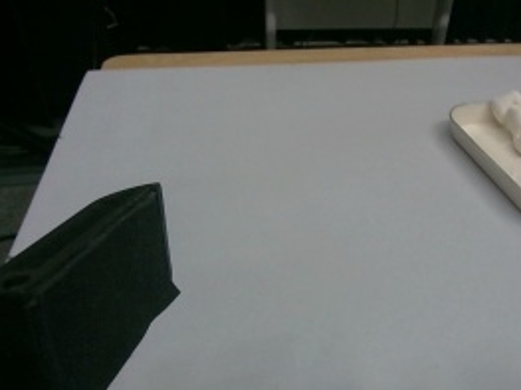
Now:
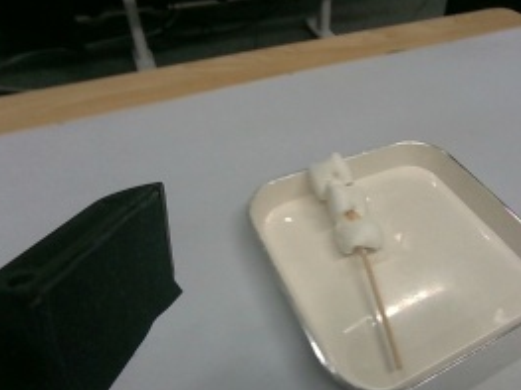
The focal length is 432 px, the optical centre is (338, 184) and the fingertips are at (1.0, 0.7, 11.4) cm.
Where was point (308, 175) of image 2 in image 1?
[490, 104]
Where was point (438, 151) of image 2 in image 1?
out of view
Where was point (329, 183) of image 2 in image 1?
[511, 107]
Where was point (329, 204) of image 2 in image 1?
[508, 124]
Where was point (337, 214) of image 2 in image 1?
[517, 127]
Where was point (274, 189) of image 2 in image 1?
[464, 111]
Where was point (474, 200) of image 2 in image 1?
out of view
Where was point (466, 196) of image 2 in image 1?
out of view
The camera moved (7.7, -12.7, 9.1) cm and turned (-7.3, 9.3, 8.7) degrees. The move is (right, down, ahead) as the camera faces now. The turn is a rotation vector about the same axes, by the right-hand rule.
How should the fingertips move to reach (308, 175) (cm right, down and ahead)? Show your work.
In image 1: (490, 104)
Lens distortion: small
With the camera's turn undone = (490, 104) rotated by (7.3, -9.3, -8.7) degrees = (401, 33)
Shift in y = 33 − 175 = -142 px
Pixels from centre = 33 − 184 = -151 px
Depth = (focal length × move down − pixels from centre × move ahead) / shift = (432 × (-12.7) − (-151) × 9.1) / (-142) = (-5486.4 − (-1374.1)) / (-142) = -4112.3 / (-142) = 29.0 cm
Right of the camera = (x − centre x) × depth / focal length = (308 − 338) × 29.0 / 432 = -2.0 cm
Down from the camera = (y − centre y) × depth / focal length = (175 − 184) × 29.0 / 432 = -0.6 cm
Offset = (right, down, depth) − fingertips = (-2.0, -0.6, 29.0) − (1.0, 0.7, 11.4) = (-3.0, -1.3, 17.6) cm
Would the fingertips close on that exact spot? no
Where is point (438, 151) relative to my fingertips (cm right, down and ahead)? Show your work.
In image 1: out of view, so can't triangulate
Depth by eye ≈ 31.3 cm
Right of the camera = (x − centre x) × depth / focal length = (438 − 338) × 31.3 / 432 = 7.2 cm
Down from the camera = (y − centre y) × depth / focal length = (151 − 184) × 31.3 / 432 = -2.4 cm
Offset = (right, down, depth) − fingertips = (7.2, -2.4, 31.3) − (1.0, 0.7, 11.4) = (6.2, -3.1, 19.9) cm
Would the fingertips close on that exact spot? no
